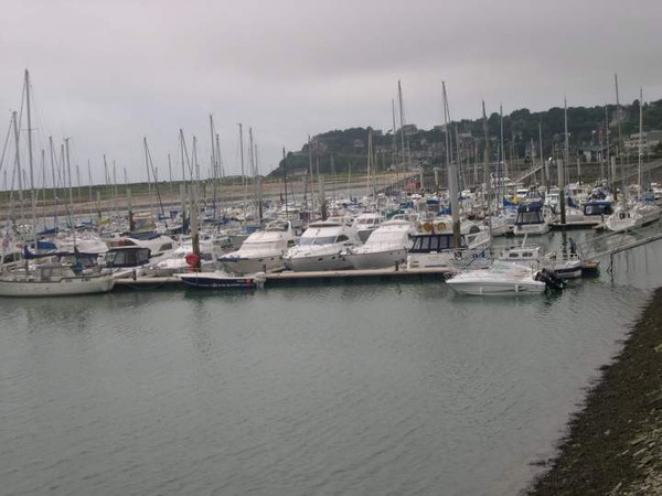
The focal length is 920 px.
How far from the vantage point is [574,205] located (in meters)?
78.9

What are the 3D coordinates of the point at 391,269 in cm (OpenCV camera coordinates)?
(310, 111, 4725)

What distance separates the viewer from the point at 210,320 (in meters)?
39.5

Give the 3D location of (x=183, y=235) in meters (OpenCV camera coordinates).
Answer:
(-11.28, -0.97, 70.31)

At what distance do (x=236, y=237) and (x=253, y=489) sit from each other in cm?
4534

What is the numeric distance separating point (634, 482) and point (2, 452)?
14.6 meters

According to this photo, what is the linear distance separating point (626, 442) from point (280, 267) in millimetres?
35311

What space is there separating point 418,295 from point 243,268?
12520 mm

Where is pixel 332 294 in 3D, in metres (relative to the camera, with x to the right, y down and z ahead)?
(0.08, 2.25, 44.00)

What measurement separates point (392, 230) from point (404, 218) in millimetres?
14096

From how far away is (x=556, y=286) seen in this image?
40031 mm

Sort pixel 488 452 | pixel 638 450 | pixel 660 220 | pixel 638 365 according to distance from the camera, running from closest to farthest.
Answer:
pixel 638 450 < pixel 488 452 < pixel 638 365 < pixel 660 220

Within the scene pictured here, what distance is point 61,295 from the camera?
47625 millimetres

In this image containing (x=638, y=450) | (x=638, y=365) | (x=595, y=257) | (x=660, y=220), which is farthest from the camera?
(x=660, y=220)

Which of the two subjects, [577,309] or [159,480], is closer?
[159,480]

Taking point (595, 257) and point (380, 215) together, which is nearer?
point (595, 257)

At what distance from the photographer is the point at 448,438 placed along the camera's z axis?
68.9 ft

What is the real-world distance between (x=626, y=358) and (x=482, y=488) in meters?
10.1

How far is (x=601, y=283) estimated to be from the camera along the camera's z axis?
4122 centimetres

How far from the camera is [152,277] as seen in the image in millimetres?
51219

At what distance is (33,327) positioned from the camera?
4012 centimetres

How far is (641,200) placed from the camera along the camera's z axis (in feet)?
238

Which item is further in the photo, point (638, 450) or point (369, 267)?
point (369, 267)
